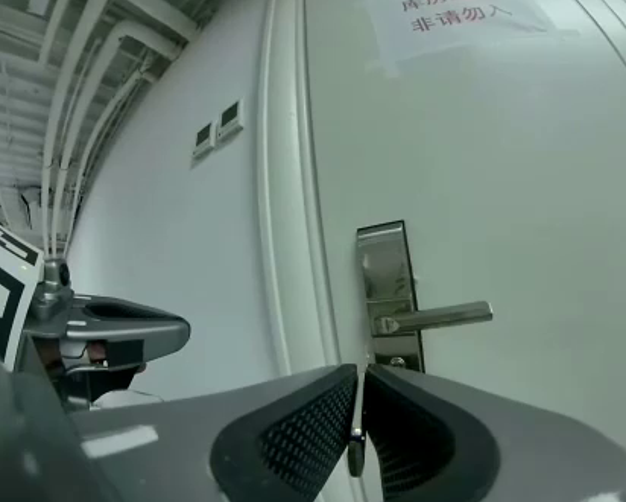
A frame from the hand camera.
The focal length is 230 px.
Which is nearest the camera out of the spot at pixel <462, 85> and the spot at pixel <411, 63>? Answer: The spot at pixel <462, 85> is nearer the lens.
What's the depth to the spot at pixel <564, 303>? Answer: Maybe 6.5 inches.
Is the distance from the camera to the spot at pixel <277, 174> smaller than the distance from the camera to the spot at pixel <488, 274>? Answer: no
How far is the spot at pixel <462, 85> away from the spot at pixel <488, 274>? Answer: My estimate is 10.5 inches.
